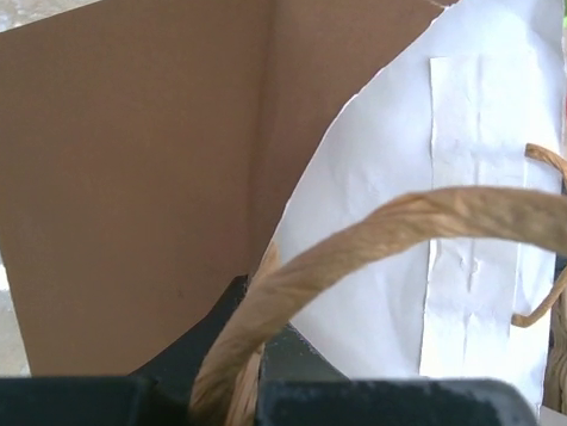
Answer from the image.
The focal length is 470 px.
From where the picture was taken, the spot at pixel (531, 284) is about 196 millimetres away.
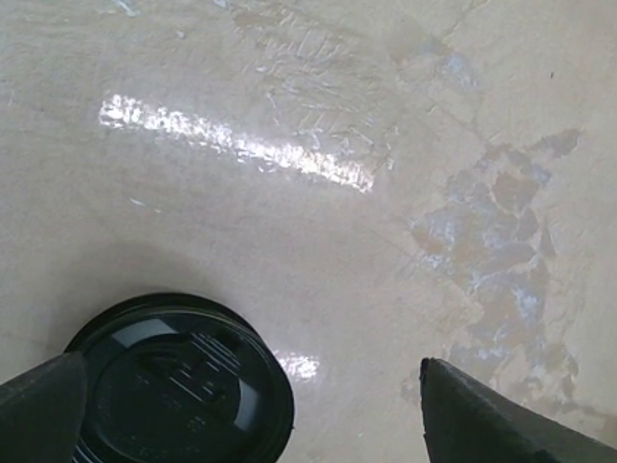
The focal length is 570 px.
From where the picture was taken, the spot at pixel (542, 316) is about 332 millimetres away.
